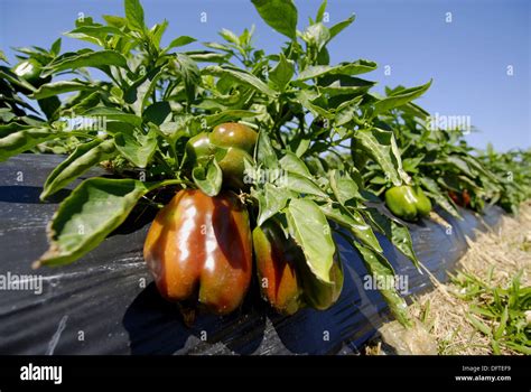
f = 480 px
I need to know: is the ripening pepper at (202,250) over 20 cm from the camera? Yes or no? Answer: Yes.
In this photo, does the green leaf at (90,217) lie less than 21 cm from the point the shot was taken from? Yes or no? Answer: No.
Along the viewing direction, how far away is pixel (198,147) (cm)? Digits only. Answer: 46.9
Need depth of pixel (199,240) from the camera. Answer in cm. Digits only. Answer: 41.8
So how far away from us is pixel (350,76) in this picture (cm)? Digits only. Answer: 56.6
